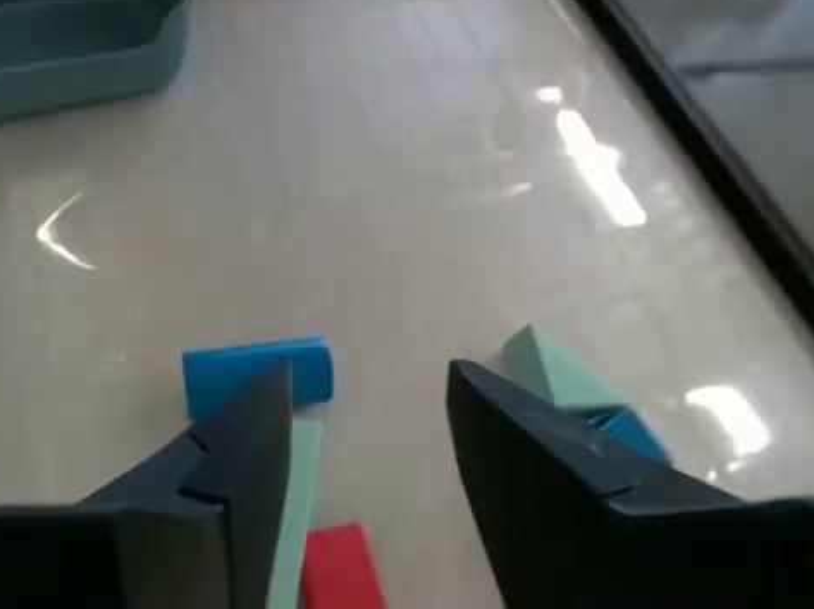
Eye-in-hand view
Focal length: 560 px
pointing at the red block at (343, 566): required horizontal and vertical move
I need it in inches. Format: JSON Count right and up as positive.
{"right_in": -0.2, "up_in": -4.7}
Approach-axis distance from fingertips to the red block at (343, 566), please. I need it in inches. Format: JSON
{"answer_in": 2.8}
